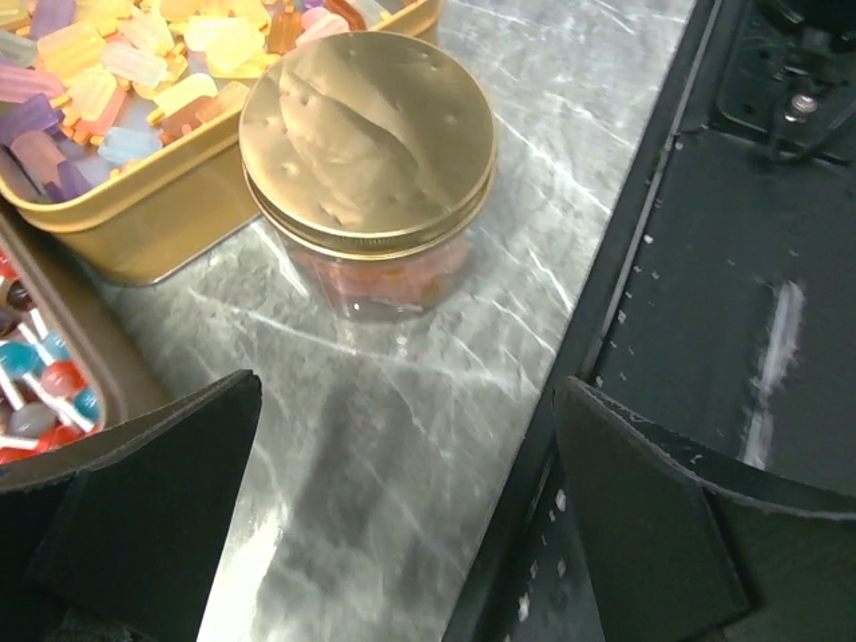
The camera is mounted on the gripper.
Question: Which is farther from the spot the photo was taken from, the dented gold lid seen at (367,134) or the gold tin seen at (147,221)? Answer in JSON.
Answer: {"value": "gold tin"}

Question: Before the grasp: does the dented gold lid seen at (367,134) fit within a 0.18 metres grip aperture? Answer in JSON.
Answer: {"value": true}

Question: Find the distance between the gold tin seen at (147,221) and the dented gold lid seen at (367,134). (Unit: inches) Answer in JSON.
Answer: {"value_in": 4}

